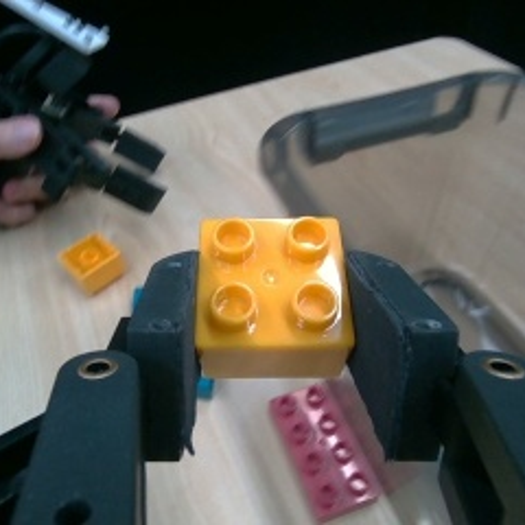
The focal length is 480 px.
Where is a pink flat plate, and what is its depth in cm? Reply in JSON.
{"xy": [324, 449], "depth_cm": 23.5}
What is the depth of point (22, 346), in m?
0.30
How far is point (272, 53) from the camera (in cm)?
114.6
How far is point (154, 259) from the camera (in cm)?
34.9
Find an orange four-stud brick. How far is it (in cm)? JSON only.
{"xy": [272, 296], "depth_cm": 9.0}
